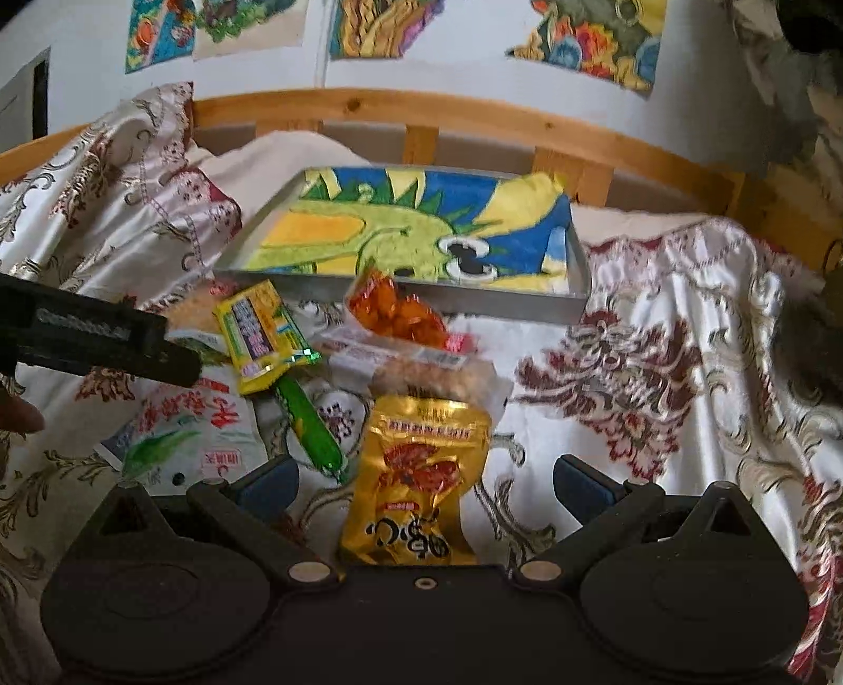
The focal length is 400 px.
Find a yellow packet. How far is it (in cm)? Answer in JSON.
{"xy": [258, 331], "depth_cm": 25.9}
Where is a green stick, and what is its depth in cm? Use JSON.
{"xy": [309, 421], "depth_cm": 21.8}
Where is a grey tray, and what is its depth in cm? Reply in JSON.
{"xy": [492, 300], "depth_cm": 31.9}
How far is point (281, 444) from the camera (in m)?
0.22
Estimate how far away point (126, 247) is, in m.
0.31
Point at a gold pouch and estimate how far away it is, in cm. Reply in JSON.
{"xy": [421, 474], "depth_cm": 17.9}
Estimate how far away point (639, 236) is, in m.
0.41
